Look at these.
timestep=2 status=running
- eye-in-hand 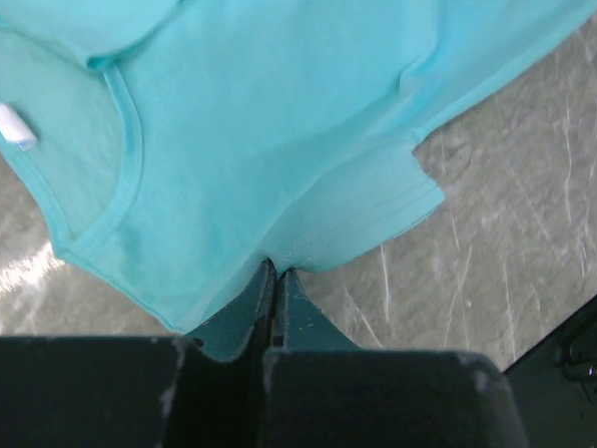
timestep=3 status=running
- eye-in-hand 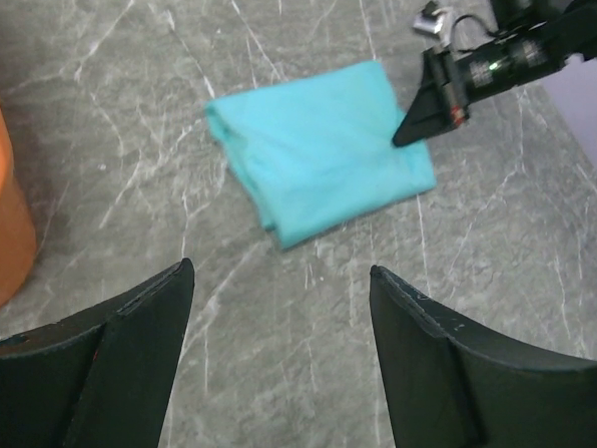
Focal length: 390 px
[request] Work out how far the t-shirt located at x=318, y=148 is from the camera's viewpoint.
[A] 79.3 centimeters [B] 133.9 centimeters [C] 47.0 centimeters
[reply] [C] 47.0 centimeters
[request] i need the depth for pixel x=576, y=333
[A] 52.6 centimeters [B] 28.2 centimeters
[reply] [A] 52.6 centimeters
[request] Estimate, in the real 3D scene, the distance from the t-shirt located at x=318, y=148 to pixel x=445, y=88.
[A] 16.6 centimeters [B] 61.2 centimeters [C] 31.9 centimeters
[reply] [A] 16.6 centimeters
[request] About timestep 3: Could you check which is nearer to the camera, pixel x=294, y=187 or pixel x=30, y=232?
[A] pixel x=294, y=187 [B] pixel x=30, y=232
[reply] [B] pixel x=30, y=232
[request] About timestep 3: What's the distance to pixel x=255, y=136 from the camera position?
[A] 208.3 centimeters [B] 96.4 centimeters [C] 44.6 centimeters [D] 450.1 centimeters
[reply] [C] 44.6 centimeters
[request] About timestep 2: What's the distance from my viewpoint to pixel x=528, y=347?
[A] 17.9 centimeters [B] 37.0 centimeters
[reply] [B] 37.0 centimeters
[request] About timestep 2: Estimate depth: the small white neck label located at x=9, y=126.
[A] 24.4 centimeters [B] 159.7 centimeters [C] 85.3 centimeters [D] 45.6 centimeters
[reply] [A] 24.4 centimeters
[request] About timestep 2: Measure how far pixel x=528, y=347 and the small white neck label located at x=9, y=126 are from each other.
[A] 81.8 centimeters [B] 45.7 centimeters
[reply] [B] 45.7 centimeters
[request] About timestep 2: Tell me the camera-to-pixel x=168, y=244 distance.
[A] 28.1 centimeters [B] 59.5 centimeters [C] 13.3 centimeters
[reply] [A] 28.1 centimeters
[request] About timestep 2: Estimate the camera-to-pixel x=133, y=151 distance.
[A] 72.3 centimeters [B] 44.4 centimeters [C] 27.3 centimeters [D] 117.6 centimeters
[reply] [C] 27.3 centimeters
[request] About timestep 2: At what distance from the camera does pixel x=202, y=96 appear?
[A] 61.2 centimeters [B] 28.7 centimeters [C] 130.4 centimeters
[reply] [B] 28.7 centimeters
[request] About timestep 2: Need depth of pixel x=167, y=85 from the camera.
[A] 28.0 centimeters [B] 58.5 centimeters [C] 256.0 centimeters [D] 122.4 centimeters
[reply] [A] 28.0 centimeters
